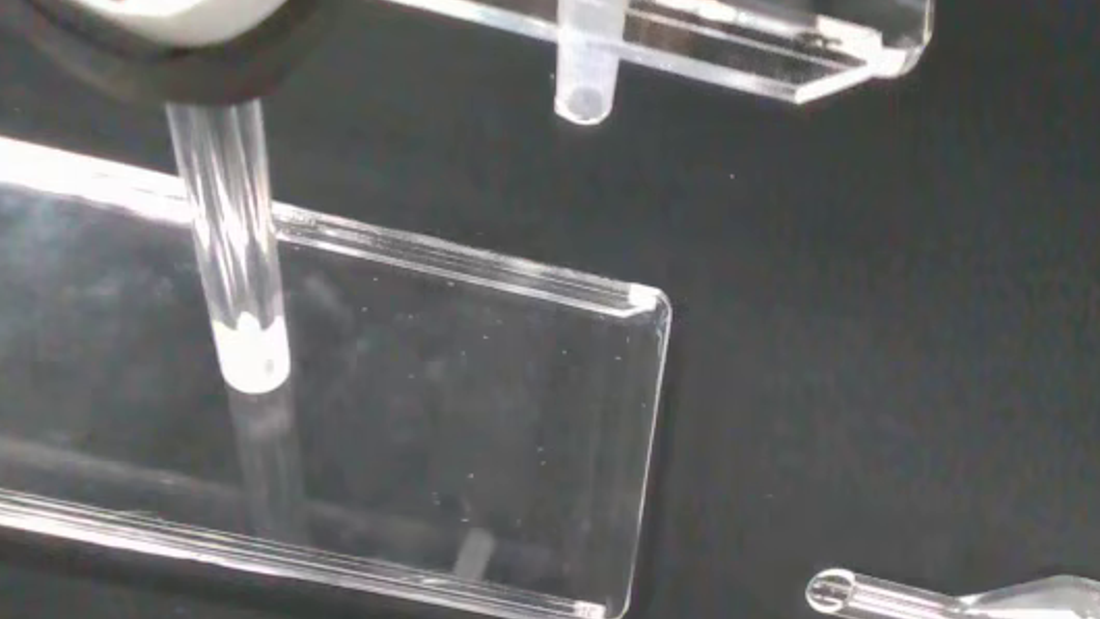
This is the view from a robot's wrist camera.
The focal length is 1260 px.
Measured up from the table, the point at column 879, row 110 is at 0.0 cm.
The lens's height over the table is 28.9 cm.
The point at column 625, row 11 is 17.9 cm above the table.
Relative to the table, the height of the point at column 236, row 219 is 7.2 cm.
